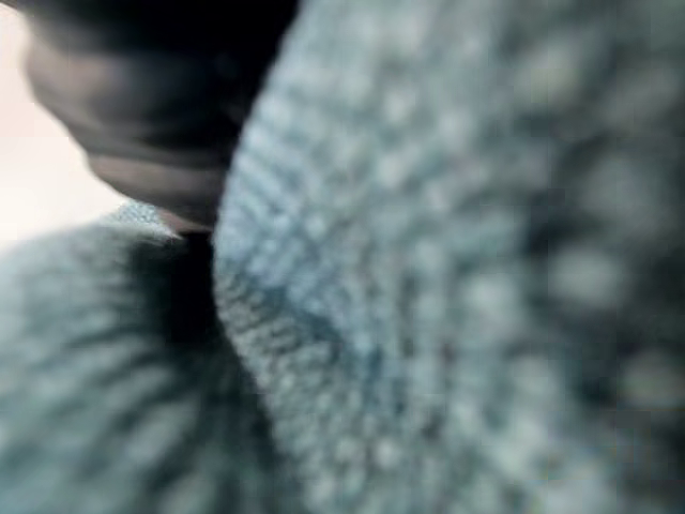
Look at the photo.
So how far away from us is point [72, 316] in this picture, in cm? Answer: About 2.4 centimetres
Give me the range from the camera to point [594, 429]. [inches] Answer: About 0.6 inches
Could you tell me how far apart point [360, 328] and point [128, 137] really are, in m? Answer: About 0.049 metres
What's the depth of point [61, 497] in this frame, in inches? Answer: About 0.5 inches
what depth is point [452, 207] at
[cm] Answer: About 1.8 centimetres
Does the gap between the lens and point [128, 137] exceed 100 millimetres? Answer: No
